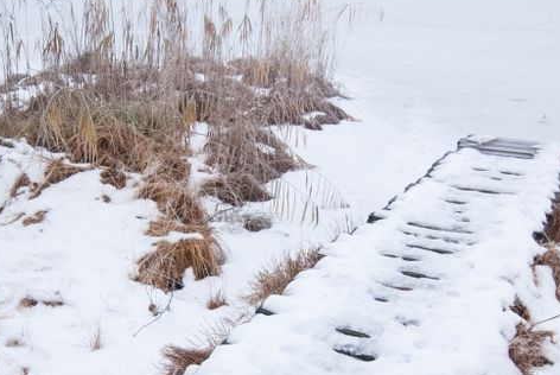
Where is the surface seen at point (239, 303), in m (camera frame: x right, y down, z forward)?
(-0.23, 0.65, 3.49)

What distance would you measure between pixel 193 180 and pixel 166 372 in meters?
2.32

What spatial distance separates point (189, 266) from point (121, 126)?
1.68 m

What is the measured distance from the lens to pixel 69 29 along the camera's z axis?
5.50 m

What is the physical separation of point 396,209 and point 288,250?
0.81 m

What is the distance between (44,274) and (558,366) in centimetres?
282

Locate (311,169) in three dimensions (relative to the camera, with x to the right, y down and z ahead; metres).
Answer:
(0.28, -0.15, 5.68)

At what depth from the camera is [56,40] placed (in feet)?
17.0

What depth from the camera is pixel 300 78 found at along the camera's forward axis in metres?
7.29

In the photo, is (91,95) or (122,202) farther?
(91,95)

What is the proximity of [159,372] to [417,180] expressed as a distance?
2.98 meters

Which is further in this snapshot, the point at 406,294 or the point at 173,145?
the point at 173,145

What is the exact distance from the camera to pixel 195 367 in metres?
2.45

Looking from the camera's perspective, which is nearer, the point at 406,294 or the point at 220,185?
the point at 406,294

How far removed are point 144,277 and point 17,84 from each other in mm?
3632

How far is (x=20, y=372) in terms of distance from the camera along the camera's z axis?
2767mm

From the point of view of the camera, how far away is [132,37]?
5624mm

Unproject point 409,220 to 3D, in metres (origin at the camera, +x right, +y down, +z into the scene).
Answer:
(0.83, 0.21, 4.03)

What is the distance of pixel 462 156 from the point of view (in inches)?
219

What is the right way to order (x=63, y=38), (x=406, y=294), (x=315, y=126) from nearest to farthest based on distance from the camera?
(x=406, y=294) < (x=63, y=38) < (x=315, y=126)

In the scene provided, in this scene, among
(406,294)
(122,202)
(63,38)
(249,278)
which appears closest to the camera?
(406,294)

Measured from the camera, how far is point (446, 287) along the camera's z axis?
3.14 meters
